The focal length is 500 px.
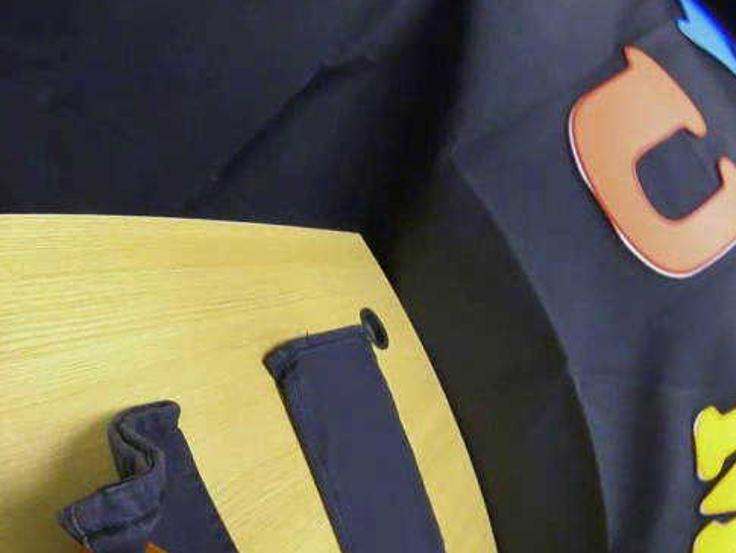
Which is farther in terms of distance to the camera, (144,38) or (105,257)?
(144,38)

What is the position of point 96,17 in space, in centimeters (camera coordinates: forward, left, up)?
(51.8, 30.5, 42.9)

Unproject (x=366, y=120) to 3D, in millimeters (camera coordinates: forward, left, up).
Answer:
(737, -19, 270)

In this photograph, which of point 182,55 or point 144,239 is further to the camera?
point 182,55

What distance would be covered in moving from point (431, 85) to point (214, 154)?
0.365 metres

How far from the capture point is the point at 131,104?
624 mm

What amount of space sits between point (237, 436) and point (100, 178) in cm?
60.4

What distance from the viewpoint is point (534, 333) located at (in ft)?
2.058

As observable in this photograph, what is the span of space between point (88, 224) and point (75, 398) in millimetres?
139

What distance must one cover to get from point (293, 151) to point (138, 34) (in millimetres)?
316

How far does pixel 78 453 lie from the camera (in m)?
0.178

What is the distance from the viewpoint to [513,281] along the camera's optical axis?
638 mm

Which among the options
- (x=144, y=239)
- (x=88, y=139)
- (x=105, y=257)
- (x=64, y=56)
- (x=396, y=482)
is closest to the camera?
(x=105, y=257)

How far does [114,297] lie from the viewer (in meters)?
0.256

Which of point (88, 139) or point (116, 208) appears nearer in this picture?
point (88, 139)

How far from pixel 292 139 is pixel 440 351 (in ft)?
1.401

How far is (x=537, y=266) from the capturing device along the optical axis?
24.61 inches

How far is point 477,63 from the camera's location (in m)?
0.637

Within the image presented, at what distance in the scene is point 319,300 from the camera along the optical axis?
49.1 cm

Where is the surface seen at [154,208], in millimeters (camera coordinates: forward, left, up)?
(763, 351, 138)

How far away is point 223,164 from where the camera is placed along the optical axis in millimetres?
755

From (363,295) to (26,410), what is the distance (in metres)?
0.464

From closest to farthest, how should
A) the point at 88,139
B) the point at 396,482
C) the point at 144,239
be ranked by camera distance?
the point at 144,239 → the point at 396,482 → the point at 88,139
